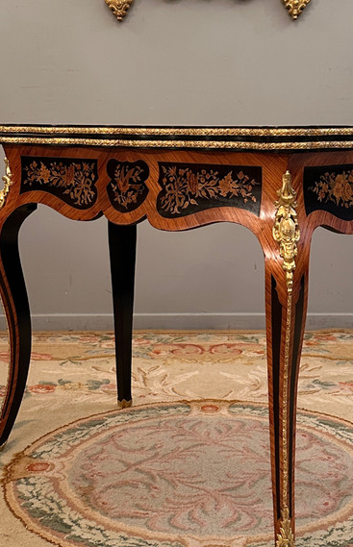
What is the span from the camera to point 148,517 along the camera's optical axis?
204cm

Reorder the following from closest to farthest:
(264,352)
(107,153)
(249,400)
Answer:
1. (107,153)
2. (249,400)
3. (264,352)

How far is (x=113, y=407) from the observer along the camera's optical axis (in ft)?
9.28

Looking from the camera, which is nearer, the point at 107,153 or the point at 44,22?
the point at 107,153

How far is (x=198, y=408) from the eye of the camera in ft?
9.20

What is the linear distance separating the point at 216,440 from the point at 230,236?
1512mm

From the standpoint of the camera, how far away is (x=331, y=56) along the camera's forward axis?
3703mm

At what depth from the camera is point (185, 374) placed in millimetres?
3205

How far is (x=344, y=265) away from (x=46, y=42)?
1.73 m

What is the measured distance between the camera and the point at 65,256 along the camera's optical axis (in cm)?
387

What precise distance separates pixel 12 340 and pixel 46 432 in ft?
1.20

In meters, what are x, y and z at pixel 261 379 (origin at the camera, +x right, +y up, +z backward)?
(0.32, -0.40, -3.14)

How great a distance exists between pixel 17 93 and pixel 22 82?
6 cm

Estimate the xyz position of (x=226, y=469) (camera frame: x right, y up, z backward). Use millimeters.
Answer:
(138, -537, -2292)

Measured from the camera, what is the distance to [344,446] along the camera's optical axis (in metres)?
2.46

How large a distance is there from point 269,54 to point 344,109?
0.43 meters

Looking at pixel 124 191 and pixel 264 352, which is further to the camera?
pixel 264 352

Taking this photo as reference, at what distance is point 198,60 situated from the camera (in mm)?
3717

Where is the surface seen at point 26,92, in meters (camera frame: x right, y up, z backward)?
(-0.69, 0.84, -3.75)

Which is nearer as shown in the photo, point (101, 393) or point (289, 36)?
point (101, 393)

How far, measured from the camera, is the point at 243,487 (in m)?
2.18

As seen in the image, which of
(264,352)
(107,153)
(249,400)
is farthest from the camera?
(264,352)

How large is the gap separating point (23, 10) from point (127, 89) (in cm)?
60
